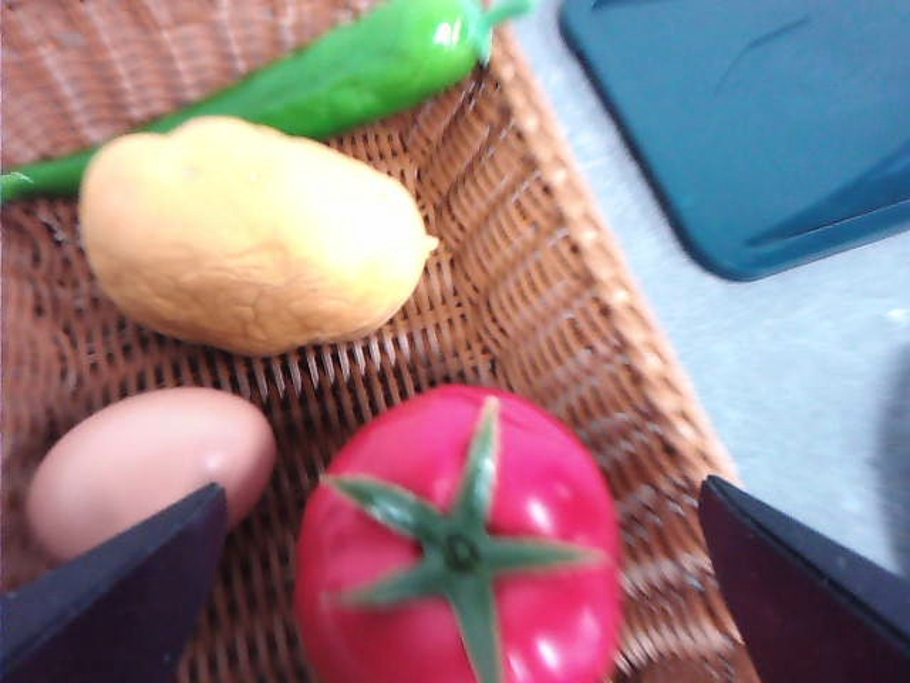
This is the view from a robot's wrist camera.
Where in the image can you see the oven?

I can't find the oven in this picture.

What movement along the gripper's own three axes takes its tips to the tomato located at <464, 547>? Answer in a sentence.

I'd say 0.001 m left, 0.015 m down and 0.005 m forward.

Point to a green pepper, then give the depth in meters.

<340, 73>, 0.208 m

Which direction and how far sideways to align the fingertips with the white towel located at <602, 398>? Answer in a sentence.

I can't see the white towel here.

